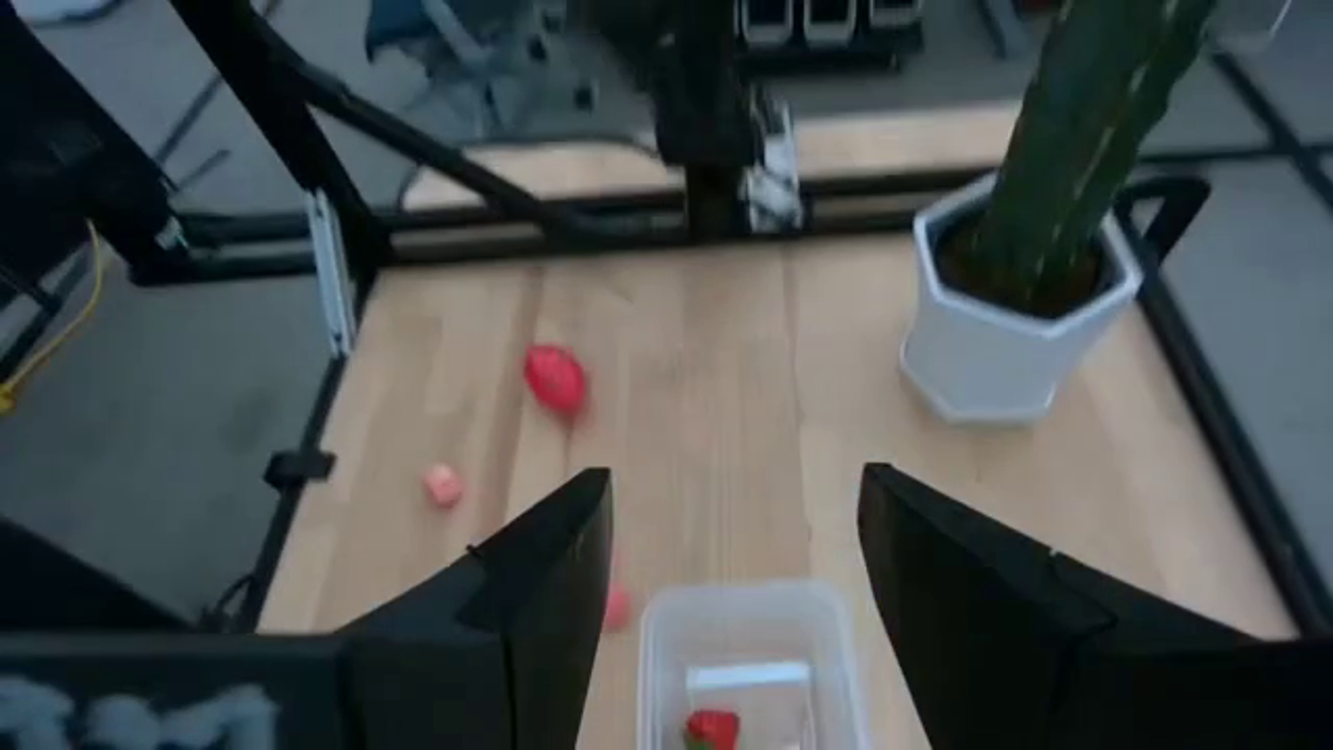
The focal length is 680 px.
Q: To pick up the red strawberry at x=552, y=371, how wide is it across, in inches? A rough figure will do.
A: 2
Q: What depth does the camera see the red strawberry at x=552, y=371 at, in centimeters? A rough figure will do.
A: 56
